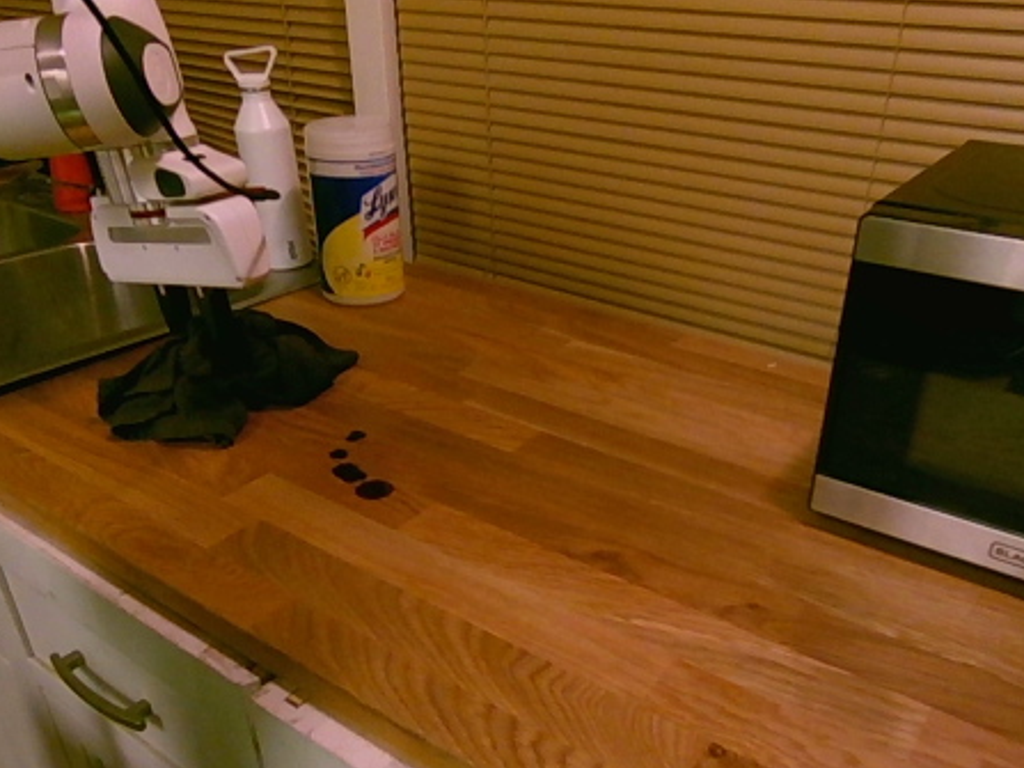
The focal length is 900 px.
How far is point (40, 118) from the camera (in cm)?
65.8
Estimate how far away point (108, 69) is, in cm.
64.6
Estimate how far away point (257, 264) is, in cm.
78.6
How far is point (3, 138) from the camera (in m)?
0.67
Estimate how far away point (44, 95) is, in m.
0.65
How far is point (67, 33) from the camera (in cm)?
64.3
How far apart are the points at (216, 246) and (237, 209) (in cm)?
3.6
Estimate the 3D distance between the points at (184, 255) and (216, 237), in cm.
5.7
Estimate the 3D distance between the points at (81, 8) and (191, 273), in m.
0.22
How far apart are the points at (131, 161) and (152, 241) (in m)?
0.08
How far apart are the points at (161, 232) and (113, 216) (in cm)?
6.1
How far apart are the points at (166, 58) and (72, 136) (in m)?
0.10
